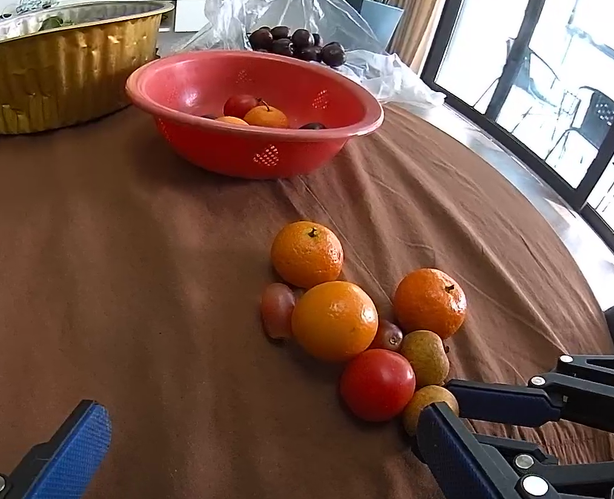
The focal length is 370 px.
From where the picture was taken, the small reddish fruit at (277, 310) is about 7 in away.
From where the picture was taken, the surface at (350, 314) is about 6 in away.
From where the picture was taken, the surface at (198, 481) is about 5 in away.
From where the picture was taken, the surface at (335, 289) is about 6 in away.
